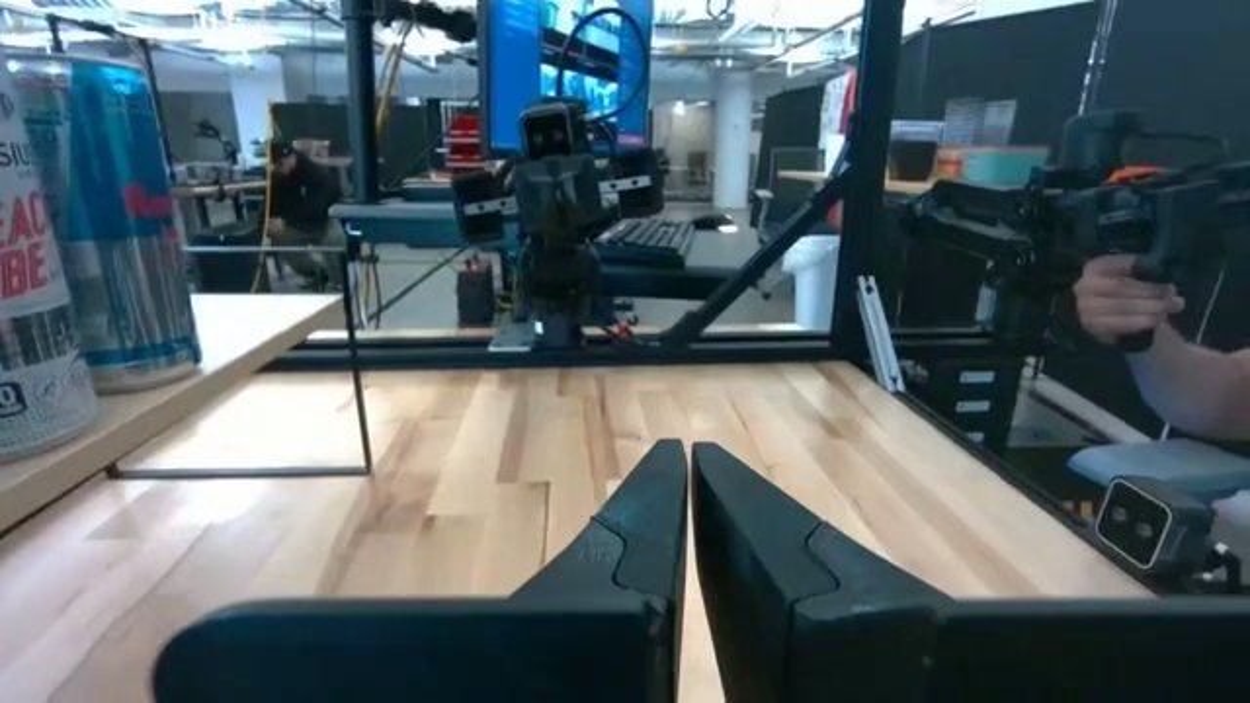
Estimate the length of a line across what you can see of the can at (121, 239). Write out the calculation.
True size ≈ 13.5 cm
Opposite edges: (74, 57), (159, 384)
Size in pixels = sqrt((159 - 74)^2 + (384 - 57)^2) = 338 px
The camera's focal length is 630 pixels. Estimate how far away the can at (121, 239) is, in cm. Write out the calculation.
Distance = focal length * true size / size in pixels = 630 * 13.5 / 338 = 25.2 cm
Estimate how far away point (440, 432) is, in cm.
58.5
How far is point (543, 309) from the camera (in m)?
0.758
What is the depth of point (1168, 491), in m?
0.381
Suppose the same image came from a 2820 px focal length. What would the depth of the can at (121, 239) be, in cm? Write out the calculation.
Distance = focal length * true size / size in pixels = 2820 * 13.5 / 338 = 112.6 cm
